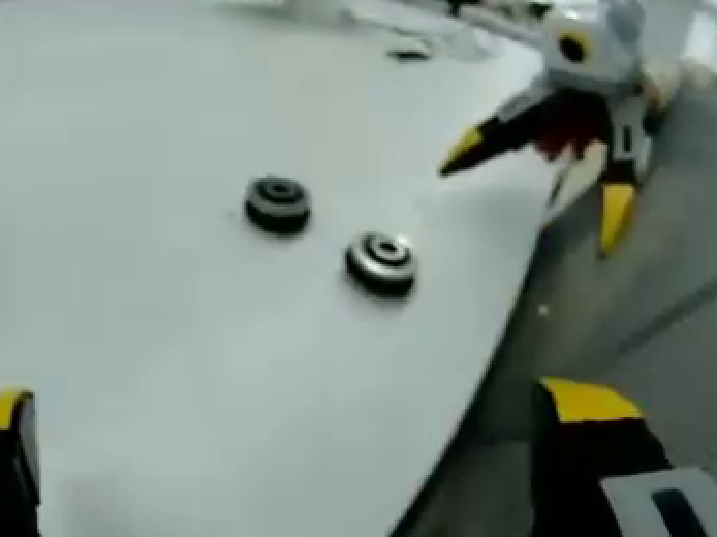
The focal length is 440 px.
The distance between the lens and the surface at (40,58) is 39.2cm.
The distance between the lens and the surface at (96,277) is 19.8cm.
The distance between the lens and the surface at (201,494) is 14.2cm.
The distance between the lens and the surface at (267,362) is 19.7cm.
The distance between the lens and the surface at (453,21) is 162.4cm.
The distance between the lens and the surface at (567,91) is 31.1cm.
